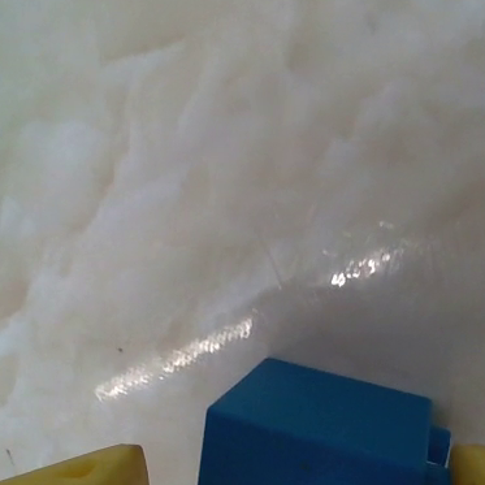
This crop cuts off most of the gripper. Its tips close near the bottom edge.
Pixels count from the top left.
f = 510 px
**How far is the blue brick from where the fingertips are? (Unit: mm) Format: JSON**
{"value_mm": 8}

